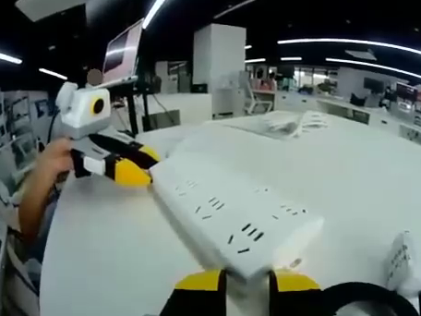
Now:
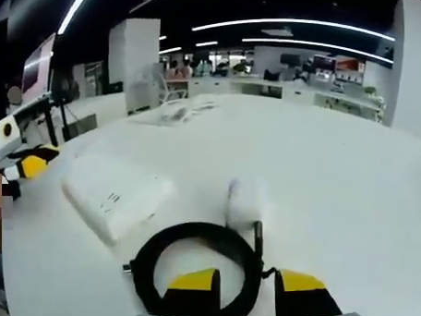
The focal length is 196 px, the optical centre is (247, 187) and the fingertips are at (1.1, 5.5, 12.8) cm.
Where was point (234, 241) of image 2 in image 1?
[401, 309]
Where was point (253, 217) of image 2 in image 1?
out of view
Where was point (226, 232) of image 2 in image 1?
[398, 299]
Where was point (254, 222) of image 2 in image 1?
out of view
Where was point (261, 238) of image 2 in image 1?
out of view
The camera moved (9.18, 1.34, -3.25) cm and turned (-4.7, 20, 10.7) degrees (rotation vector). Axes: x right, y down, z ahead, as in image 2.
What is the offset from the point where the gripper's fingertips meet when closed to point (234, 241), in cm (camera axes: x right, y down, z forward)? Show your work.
Match in image 1: (401, 309)
Lens distortion: too large to triangulate
Estimated depth ≈ 14.7 cm
Right of the camera ≈ -1.1 cm
Down from the camera ≈ 4.2 cm
From the fingertips = (right, down, depth) − fingertips = (-1.1, 4.2, 14.7) − (1.1, 5.5, 12.8) = (-2.2, -1.3, 1.9) cm
Is that point where the fingertips would close? no
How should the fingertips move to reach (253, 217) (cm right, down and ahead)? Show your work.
Match in image 1: out of view, so can't triangulate
Estimated depth ≈ 15.4 cm
Right of the camera = (x − centre x) × depth / focal length = (253 − 247) × 15.4 / 196 = 0.5 cm
Down from the camera = (y − centre y) × depth / focal length = (217 − 187) × 15.4 / 196 = 2.4 cm
From the fingertips = (right, down, depth) − fingertips = (0.5, 2.4, 15.4) − (1.1, 5.5, 12.8) = (-0.6, -3.1, 2.6) cm
Is that point where the fingertips would close? no
